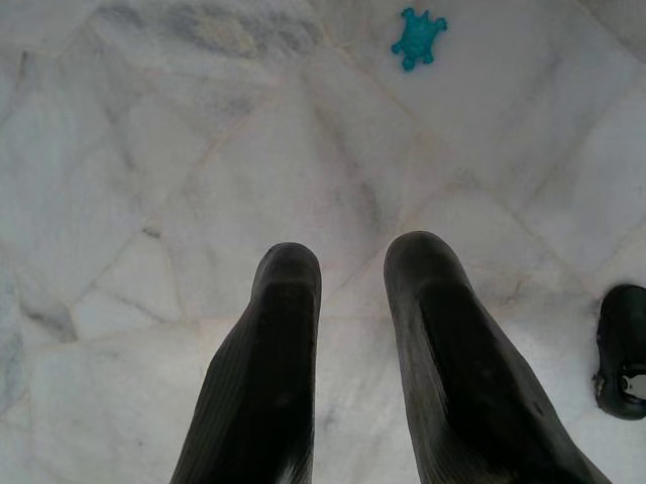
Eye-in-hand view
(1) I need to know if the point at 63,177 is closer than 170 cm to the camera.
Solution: yep
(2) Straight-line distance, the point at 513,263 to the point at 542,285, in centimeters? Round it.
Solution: Approximately 6 cm.
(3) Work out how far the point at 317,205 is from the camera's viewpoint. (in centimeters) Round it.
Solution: 66 cm or so.
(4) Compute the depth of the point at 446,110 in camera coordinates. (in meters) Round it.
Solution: About 0.64 m from the camera.
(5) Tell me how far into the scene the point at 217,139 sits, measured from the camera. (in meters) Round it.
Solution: About 0.68 m.
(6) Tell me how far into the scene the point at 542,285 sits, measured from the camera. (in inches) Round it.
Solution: It's 25 in away.
